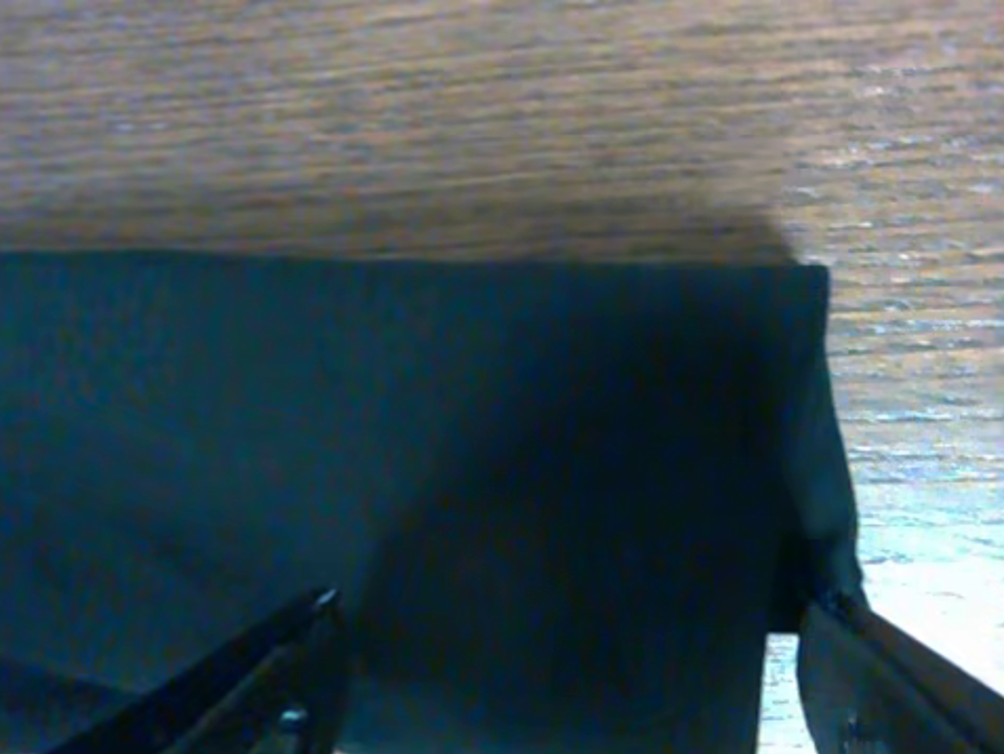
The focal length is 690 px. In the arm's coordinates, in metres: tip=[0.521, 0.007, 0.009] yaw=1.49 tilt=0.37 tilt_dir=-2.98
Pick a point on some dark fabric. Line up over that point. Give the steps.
Dark fabric: pixel (516, 445)
Where the gripper would land: (577, 600)
Offset right in the picture ≈ -0.009 m
Offset up in the picture ≈ 0.023 m
Picture right, in the arm's axes = (cos(yaw), sin(yaw)) = (cos(1.49), sin(1.49)) = (0.081, 0.997)
Picture up, in the arm's axes = (-sin(yaw), cos(yaw)) = (-0.997, 0.081)
Move = offset right * picture right + offset up * picture up = -0.009 * (0.081, 0.997) + 0.023 * (-0.997, 0.081) = (-0.024, -0.007) m
New position = tip + move = (0.521, 0.007) + (-0.024, -0.007) = (0.497, 0.000) m
Distance to move = sqrt((-0.024)^2 + (-0.007)^2) = 0.025 m
Lined up before the move (within 0.02 m)? 0.025 >= 0.02, so no
